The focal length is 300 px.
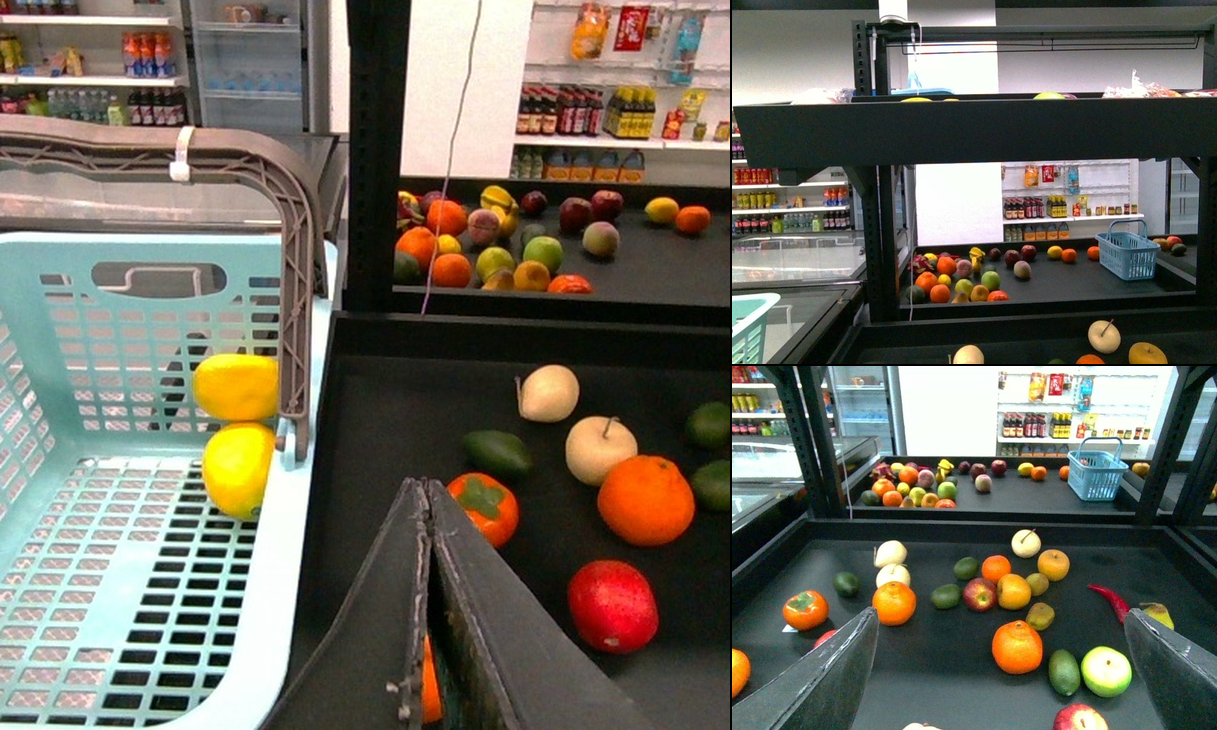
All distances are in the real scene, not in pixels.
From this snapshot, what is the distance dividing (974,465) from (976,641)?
108.6cm

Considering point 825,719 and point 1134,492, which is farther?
point 1134,492

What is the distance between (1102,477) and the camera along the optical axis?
1.258 meters

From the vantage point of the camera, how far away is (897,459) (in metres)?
1.682

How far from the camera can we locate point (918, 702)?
52.7 centimetres

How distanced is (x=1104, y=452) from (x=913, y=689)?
135.9cm

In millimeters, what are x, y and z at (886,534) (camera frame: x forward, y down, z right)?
(990, -56, -288)

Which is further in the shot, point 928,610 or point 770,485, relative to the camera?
point 770,485

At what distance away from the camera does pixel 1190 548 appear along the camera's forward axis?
0.843 metres

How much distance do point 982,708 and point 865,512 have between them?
78.8cm

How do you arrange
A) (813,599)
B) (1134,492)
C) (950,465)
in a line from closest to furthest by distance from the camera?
(813,599) < (1134,492) < (950,465)

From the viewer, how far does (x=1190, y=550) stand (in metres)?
0.834

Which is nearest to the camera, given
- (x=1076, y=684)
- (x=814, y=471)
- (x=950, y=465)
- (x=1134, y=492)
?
(x=1076, y=684)

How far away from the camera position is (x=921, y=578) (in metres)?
0.831

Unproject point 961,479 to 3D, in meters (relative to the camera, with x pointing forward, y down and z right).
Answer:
(1.500, -0.356, -0.067)

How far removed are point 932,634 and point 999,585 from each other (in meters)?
0.194

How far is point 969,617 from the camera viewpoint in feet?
2.291

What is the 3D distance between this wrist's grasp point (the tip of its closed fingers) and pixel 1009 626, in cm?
49.1

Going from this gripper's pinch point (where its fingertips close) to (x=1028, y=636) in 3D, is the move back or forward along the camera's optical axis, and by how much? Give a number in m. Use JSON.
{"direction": "forward", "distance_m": 0.451}

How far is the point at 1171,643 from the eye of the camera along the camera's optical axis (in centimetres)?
8.0

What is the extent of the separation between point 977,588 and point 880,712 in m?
0.314

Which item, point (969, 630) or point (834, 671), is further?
point (969, 630)

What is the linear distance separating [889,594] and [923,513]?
0.466m

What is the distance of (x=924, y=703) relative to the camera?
525 millimetres

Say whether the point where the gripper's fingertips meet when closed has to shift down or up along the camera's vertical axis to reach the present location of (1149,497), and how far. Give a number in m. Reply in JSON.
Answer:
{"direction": "up", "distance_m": 0.192}

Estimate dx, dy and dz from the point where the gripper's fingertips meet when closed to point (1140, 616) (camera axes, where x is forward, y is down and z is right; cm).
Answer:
(-0.7, -0.3, 4.4)

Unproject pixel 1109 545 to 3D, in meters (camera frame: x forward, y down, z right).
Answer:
(0.966, -0.021, 0.434)
